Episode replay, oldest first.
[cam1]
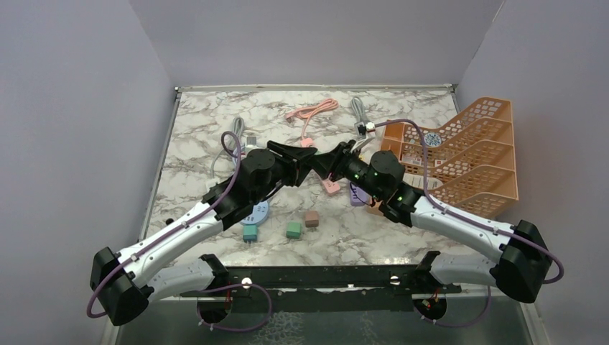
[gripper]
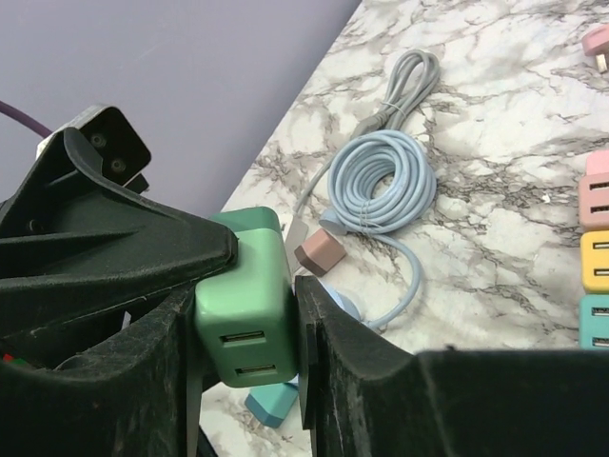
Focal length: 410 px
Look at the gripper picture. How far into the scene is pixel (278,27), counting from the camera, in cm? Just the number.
72.2

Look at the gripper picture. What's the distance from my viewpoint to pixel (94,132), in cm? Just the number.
22.0

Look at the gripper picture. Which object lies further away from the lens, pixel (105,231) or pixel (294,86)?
pixel (294,86)

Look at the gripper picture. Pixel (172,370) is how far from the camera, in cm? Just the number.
8.6

